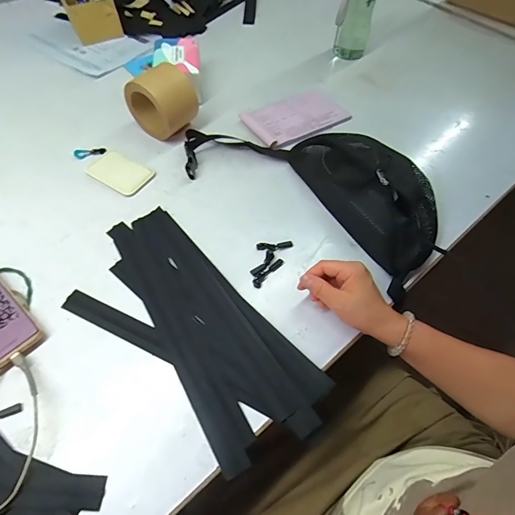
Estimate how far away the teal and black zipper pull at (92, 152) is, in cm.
64.0
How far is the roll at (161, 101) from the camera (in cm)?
63.6
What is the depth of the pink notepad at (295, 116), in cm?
71.0
